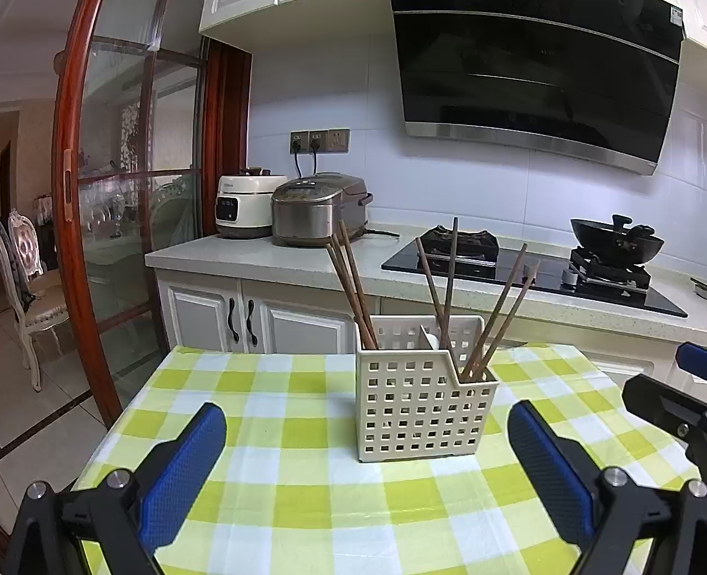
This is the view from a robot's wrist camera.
Depth to point 438,528, please. Give it in cm.
=> About 25.9 cm
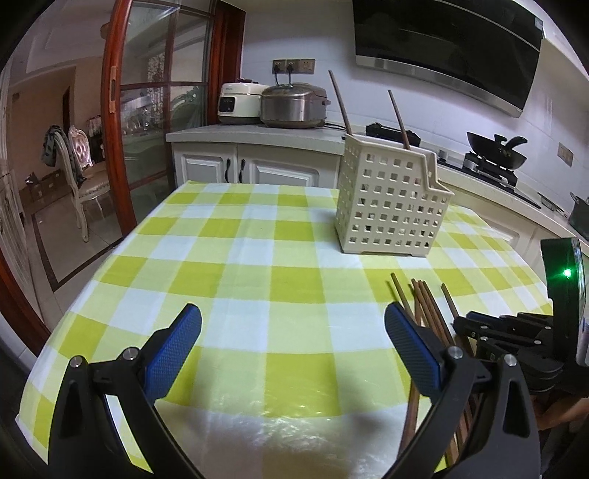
Depth to point 389,62, please. Give it in cm.
=> About 74.7 cm
